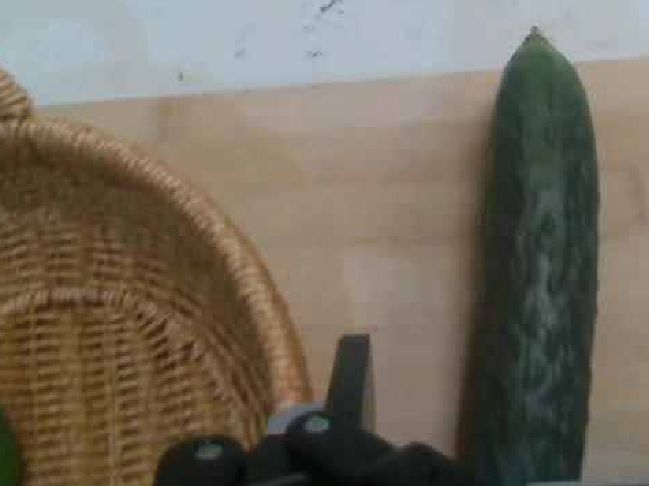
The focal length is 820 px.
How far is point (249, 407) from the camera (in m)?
0.29
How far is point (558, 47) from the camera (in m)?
0.34
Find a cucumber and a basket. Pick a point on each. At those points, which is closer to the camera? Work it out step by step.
Cucumber: at (541, 270), depth ≈ 25.5 cm
Basket: at (126, 295), depth ≈ 31.9 cm
Comparison: 25.5 < 31.9
Closer to the camera: cucumber
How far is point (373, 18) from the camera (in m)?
0.37
